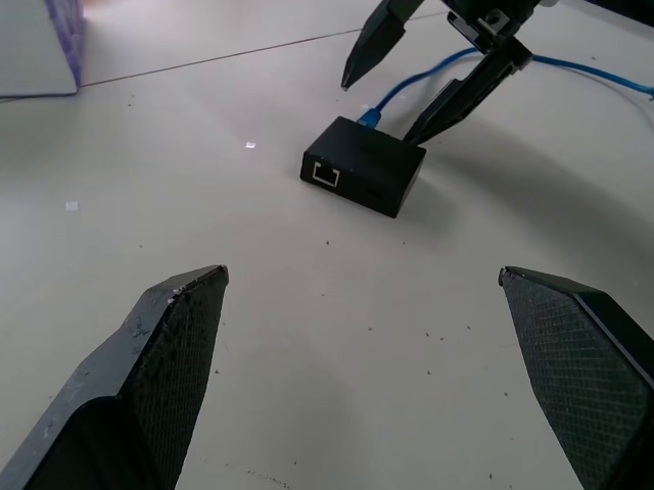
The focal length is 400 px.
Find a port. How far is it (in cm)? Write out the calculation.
Pixel: (325, 176)
Opposite edges: (314, 170), (338, 180)
Size in pixels = sqrt((338 - 314)**2 + (180 - 170)**2) = 26 px
Actual size ~ 1.4 cm
Depth = focal length * actual size / size in pixels = 400 * 1.4 / 26 = 21.5 cm
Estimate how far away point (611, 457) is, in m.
0.063
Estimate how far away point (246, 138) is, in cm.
23.8
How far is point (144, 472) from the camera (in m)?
0.062
